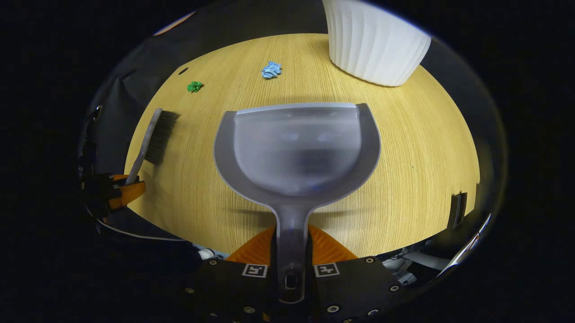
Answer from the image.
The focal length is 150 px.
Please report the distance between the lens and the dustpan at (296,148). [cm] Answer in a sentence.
From where the picture was taken, the dustpan at (296,148) is about 18.1 centimetres away.
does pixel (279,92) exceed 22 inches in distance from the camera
No.
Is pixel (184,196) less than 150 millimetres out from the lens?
No.
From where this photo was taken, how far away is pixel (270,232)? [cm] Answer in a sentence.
The camera is separated from pixel (270,232) by 12.5 centimetres.
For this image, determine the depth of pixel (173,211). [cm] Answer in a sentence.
Relative to the camera, pixel (173,211) sits at a depth of 20.5 centimetres.
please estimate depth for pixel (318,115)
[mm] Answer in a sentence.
Pixel (318,115) appears at a camera distance of 176 millimetres.
